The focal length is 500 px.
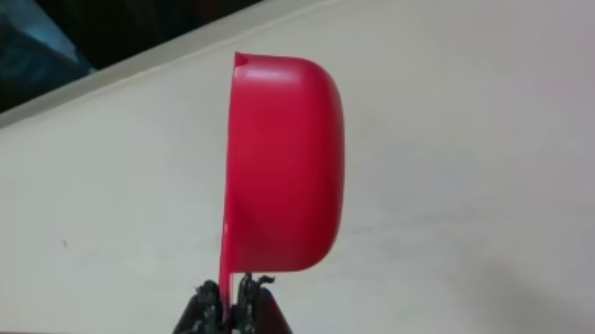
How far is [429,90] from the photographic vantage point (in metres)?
0.434

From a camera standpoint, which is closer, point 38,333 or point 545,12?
point 545,12

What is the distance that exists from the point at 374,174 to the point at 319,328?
0.213m

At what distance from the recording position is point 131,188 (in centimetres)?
60.3

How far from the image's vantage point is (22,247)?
75.1cm

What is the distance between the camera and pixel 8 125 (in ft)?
2.132

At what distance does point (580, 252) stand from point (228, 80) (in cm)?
34.3

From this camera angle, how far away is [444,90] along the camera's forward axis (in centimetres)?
43.0

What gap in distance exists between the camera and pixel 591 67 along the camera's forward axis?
39.1cm

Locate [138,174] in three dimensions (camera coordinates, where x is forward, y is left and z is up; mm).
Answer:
(589, 196, -10)

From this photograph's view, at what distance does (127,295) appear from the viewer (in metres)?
0.692

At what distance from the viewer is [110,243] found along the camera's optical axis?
2.171 ft

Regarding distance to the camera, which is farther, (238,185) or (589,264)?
(589,264)

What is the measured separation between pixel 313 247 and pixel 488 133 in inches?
14.58

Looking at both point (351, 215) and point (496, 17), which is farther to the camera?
point (351, 215)

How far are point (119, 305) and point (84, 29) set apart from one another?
43.2 cm

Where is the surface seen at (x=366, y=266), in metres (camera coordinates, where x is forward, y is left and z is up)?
(0.528, -0.069, -0.102)

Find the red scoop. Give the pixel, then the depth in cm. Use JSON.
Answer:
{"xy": [279, 160], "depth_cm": 9.5}
